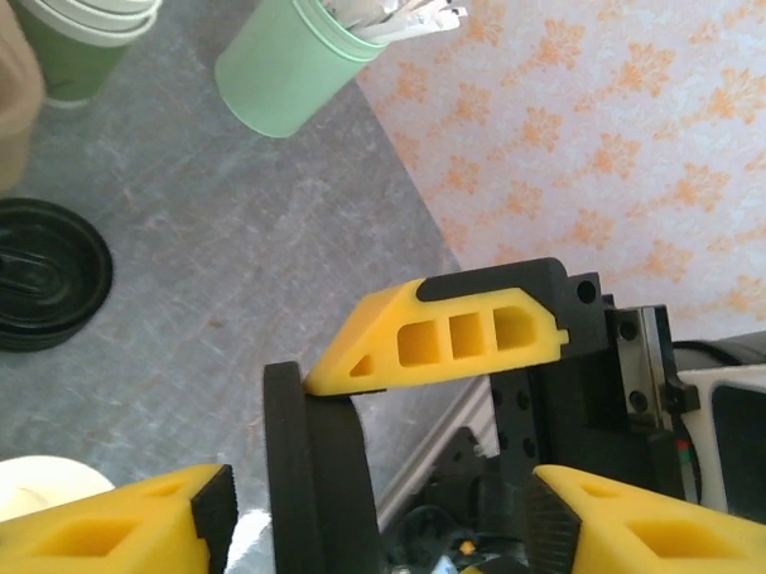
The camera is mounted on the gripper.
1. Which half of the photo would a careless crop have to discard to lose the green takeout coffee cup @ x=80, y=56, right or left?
left
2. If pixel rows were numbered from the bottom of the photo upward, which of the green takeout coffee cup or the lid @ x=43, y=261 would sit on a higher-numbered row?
the green takeout coffee cup
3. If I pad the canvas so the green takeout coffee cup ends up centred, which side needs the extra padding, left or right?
left
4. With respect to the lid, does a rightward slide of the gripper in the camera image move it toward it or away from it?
away from it
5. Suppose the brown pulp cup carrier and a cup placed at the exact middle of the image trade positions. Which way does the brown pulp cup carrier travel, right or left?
right
